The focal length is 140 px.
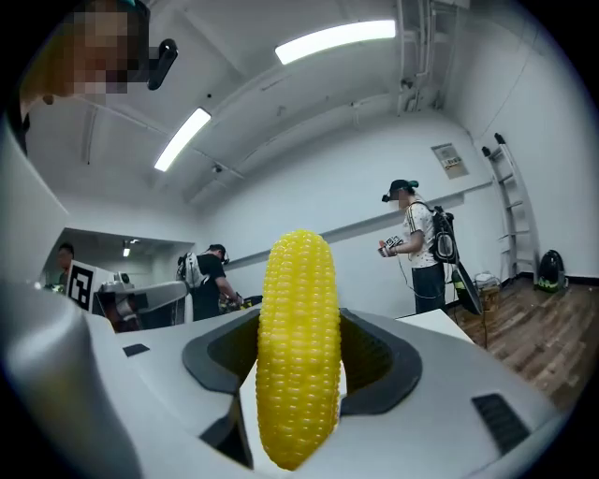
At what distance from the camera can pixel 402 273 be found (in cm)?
161.8

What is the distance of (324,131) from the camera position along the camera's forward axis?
80.70 inches

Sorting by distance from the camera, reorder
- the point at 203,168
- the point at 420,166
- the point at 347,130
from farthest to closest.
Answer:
the point at 203,168, the point at 347,130, the point at 420,166

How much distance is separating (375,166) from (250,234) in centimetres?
232.4

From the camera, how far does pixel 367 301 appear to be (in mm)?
1760

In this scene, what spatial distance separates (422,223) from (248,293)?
2.777 meters

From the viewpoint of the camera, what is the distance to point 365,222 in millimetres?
1851

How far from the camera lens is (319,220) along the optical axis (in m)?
2.029

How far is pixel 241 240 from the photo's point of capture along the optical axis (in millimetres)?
2555

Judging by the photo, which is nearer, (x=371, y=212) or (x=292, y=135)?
(x=371, y=212)

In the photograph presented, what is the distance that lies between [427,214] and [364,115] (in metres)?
2.087

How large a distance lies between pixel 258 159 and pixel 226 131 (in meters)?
0.753

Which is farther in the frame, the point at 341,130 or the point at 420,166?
the point at 341,130

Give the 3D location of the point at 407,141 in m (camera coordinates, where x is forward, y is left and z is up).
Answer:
(1.603, -1.646, 1.473)

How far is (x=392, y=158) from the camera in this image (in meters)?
1.688

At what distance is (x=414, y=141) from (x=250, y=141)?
2.674m

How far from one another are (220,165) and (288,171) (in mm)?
1177

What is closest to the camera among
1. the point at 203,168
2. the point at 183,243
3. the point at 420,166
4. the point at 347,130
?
the point at 420,166

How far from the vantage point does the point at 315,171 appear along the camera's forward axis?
6.882 feet

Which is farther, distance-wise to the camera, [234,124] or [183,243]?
[183,243]

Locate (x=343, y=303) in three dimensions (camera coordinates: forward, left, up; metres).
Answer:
(1.876, -0.629, -0.949)

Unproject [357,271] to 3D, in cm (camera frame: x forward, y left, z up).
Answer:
(185.1, -78.8, -47.3)

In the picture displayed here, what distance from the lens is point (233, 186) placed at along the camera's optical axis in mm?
2726
